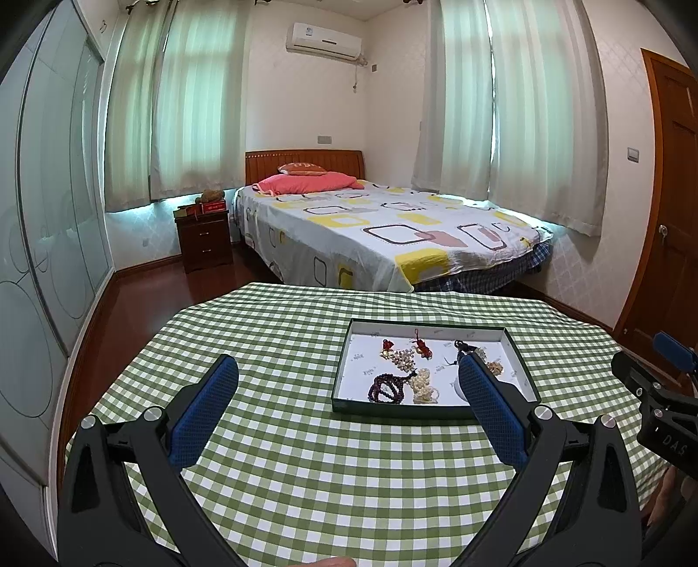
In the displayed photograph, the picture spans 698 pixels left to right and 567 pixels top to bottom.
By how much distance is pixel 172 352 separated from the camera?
1.478 feet

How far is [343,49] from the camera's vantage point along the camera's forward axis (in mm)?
2161

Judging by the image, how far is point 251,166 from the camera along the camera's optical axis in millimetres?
2272

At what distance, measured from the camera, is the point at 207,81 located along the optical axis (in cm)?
165.8

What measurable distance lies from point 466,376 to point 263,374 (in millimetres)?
400

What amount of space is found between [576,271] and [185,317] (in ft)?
6.868

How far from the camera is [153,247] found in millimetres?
2023

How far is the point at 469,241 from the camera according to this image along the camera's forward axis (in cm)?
104.4

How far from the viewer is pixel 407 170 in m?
2.478

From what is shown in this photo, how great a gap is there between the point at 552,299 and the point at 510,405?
2.031 metres

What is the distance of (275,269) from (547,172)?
1867mm

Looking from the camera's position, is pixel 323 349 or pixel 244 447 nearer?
pixel 244 447

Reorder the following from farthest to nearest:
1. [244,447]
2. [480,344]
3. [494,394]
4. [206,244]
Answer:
[206,244] > [480,344] > [244,447] > [494,394]

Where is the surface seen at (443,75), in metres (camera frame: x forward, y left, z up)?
(1.665, -0.791, 1.736)

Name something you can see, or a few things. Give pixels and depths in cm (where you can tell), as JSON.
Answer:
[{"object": "pearl strand", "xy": [423, 387]}, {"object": "checked tablecloth", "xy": [305, 470], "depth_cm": 27.3}, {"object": "dark purple bead bracelet", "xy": [386, 387]}, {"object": "red knot charm", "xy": [421, 346], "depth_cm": 48.9}, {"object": "bed", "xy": [392, 235], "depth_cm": 95.9}]

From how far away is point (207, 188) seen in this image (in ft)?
6.845

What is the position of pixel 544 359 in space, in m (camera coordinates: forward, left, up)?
(0.442, -0.413, -0.166)

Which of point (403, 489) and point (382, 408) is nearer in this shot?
point (403, 489)
